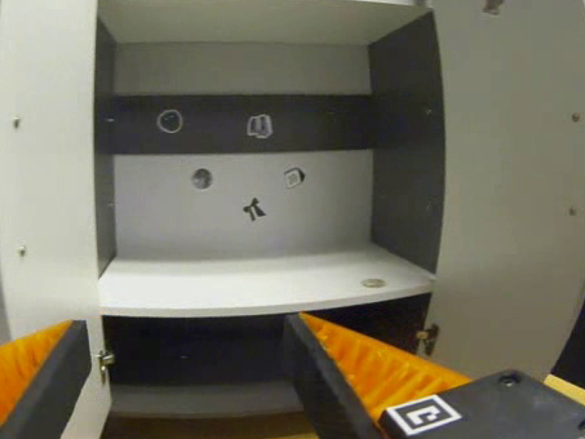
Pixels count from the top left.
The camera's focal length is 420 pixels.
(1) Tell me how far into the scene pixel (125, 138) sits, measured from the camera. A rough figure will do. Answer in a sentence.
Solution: The depth is 720 mm.
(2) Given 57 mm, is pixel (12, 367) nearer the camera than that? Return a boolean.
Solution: False
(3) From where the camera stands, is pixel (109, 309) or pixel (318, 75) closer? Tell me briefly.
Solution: Pixel (109, 309), I think.
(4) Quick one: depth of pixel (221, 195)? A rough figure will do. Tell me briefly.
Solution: Looks like 795 mm.
